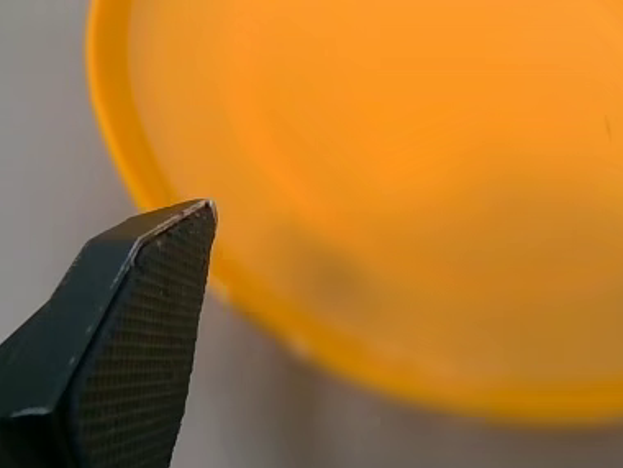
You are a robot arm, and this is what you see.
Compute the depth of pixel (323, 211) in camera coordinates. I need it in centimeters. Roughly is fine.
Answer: 15 cm
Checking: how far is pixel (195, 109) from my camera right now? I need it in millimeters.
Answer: 153 mm
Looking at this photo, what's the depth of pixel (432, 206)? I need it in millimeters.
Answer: 153 mm
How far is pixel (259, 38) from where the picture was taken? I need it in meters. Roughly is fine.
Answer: 0.17 m
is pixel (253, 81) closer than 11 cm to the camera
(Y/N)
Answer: N
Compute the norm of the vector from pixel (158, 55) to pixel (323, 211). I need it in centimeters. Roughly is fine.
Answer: 6 cm
